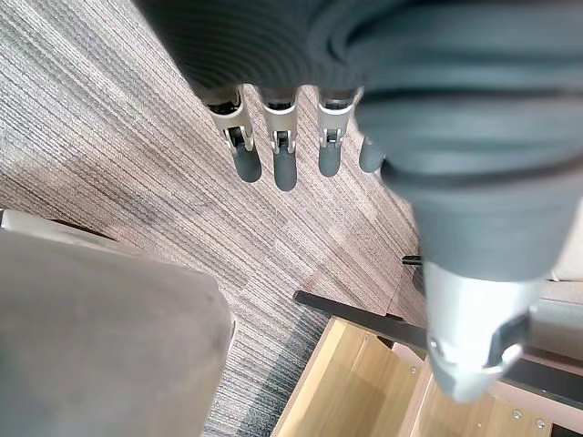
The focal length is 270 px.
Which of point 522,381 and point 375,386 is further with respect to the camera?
point 375,386

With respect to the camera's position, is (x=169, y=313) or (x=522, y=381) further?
(x=522, y=381)

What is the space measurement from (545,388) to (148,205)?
46.3 centimetres

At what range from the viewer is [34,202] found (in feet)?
1.00

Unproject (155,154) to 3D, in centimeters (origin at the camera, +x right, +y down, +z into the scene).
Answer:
(-19.6, -9.9, 37.5)

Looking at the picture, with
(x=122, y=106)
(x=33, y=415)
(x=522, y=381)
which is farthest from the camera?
(x=122, y=106)

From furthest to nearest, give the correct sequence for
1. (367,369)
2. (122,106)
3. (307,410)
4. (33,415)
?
(367,369)
(307,410)
(122,106)
(33,415)

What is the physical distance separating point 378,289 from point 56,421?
0.63 metres

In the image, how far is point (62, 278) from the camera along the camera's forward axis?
0.14 m

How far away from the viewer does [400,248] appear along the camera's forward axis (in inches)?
28.10

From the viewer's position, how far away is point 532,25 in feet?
0.11

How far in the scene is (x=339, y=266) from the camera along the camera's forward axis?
58.5 centimetres

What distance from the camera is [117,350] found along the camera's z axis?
5.21 inches

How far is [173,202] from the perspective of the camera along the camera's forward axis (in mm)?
389

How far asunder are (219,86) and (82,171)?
1.151 ft

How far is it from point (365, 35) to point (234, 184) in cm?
42.0

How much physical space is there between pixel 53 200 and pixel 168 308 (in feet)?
0.97

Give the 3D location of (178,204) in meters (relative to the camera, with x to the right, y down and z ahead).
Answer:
(-0.173, -0.032, 0.393)

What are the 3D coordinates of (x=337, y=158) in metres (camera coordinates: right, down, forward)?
(0.021, -0.037, 0.151)

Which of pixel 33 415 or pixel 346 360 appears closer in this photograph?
pixel 33 415

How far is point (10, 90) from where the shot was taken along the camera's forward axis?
295 millimetres

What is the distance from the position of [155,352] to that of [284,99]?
0.14 meters

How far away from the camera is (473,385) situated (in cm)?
6.6
